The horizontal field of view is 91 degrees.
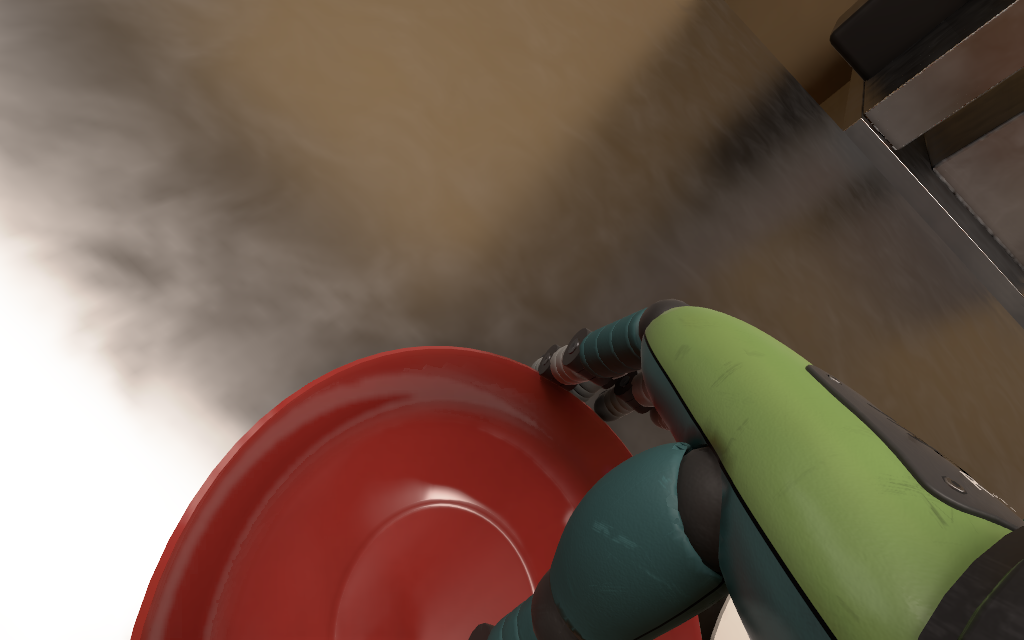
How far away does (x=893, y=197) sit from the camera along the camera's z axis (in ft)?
2.968

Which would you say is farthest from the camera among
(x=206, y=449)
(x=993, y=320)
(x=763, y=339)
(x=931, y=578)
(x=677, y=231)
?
(x=993, y=320)

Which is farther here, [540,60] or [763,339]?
[540,60]

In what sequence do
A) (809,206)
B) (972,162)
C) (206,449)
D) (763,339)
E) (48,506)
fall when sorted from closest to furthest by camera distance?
(763,339) < (48,506) < (206,449) < (809,206) < (972,162)

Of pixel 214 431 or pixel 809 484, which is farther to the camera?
pixel 214 431

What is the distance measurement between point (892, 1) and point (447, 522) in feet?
4.847

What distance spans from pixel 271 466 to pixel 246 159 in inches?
5.83

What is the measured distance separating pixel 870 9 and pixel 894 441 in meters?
1.476

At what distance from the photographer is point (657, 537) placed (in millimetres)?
90

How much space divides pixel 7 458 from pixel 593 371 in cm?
17.4

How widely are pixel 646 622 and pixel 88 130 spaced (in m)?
0.253

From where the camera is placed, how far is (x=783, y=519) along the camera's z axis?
0.241 ft

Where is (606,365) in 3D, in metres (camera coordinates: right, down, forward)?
(0.031, 0.015, 0.164)

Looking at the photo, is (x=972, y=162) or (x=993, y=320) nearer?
(x=993, y=320)

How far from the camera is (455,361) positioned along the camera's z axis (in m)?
0.192

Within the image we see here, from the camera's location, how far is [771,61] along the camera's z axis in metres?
0.900

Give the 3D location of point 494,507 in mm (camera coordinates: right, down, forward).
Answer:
(-7, 75, 204)

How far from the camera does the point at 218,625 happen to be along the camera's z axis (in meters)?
0.136

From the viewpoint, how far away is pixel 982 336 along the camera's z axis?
77.6 centimetres

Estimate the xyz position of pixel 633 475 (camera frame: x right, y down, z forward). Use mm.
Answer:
(23, 30, 98)

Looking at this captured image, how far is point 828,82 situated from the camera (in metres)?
1.665

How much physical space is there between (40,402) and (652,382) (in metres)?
0.177

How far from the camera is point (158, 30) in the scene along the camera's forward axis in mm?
237
